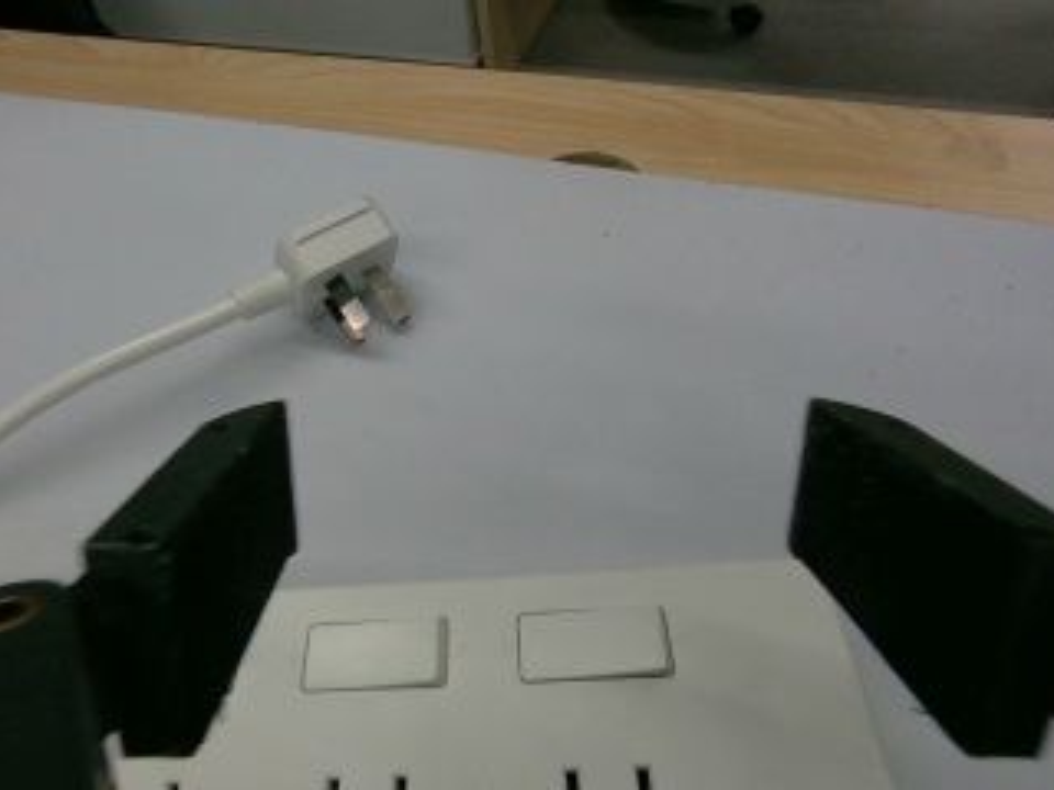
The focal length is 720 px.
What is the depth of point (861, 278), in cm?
22.7
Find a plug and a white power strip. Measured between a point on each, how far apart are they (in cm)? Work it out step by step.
Plug: at (337, 255), depth ≈ 21.6 cm
White power strip: at (647, 679), depth ≈ 13.7 cm
Gap across the image ≈ 12.2 cm
Depth gap = 21.6 − 13.7 = 7.9 cm
Total distance = √(gap across the image² + depth gap²) = √(12.2² + 7.9²) = 14.5 cm
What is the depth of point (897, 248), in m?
0.233
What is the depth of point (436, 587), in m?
0.153
